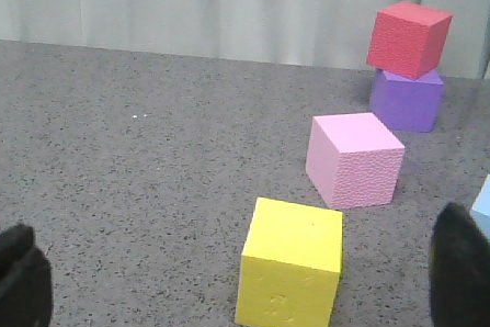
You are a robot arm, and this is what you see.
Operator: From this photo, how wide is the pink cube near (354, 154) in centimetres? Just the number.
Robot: 8.6
